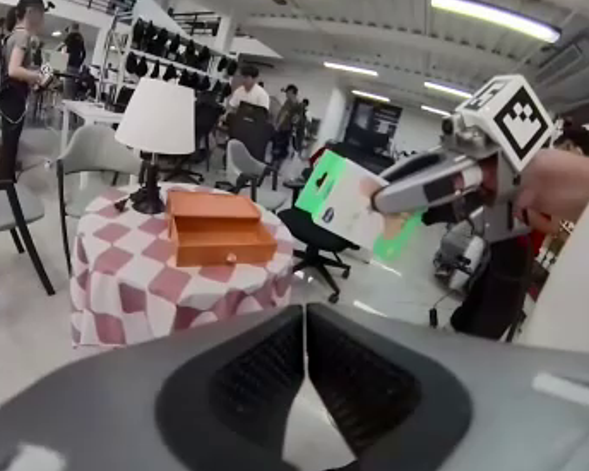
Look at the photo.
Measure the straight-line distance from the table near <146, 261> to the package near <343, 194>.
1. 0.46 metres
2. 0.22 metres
1
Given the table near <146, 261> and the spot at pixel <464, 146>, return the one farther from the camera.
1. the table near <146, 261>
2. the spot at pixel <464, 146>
1
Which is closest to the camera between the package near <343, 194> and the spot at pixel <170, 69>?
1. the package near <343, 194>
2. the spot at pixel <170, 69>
1
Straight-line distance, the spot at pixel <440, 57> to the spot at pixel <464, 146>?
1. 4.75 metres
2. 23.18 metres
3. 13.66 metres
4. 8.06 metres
1
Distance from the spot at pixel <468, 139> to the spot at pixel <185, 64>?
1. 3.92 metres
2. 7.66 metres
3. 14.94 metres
1
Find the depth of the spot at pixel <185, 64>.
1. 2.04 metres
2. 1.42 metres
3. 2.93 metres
3
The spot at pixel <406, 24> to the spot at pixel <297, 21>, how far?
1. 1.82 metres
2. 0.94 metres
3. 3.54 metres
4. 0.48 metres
1
